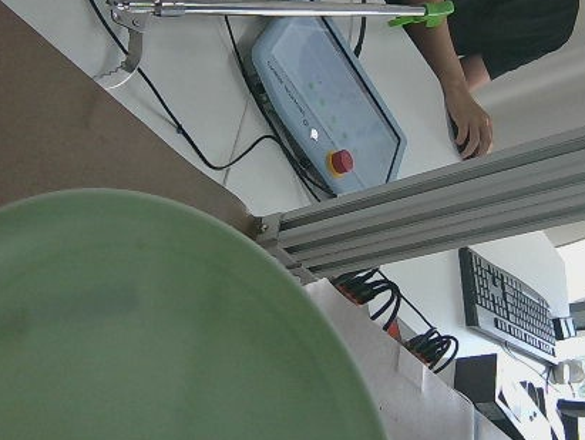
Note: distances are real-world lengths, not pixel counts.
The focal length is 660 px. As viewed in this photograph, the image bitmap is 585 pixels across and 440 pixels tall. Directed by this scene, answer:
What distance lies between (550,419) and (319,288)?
2.607 feet

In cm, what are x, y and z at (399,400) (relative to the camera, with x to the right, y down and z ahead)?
(10.8, 18.2, 67.6)

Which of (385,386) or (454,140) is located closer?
(385,386)

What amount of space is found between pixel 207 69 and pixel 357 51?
352 mm

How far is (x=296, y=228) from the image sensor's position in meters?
0.520

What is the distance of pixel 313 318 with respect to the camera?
0.722 ft

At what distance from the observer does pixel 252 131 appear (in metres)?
0.764

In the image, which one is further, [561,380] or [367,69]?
[561,380]

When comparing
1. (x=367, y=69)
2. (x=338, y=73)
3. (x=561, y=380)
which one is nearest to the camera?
(x=338, y=73)

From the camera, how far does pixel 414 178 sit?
1.539ft

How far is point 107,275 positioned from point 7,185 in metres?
0.186

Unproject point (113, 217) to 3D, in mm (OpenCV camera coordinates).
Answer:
(-58, -1, 220)

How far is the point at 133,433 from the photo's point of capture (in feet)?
0.744

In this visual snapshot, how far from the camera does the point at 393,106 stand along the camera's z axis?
110.8 cm

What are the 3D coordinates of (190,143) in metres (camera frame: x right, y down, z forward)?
(-0.103, -0.078, 0.673)

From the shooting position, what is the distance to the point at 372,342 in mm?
660

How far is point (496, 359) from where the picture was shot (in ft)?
3.322

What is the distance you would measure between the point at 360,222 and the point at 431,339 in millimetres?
447

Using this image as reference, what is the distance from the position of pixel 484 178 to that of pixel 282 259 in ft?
0.604

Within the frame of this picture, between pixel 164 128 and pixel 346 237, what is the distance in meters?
0.239

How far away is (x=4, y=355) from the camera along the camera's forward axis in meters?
0.227

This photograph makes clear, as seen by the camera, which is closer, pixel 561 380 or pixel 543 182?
pixel 543 182

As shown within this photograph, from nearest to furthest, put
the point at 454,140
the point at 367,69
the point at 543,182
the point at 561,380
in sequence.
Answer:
1. the point at 543,182
2. the point at 367,69
3. the point at 454,140
4. the point at 561,380
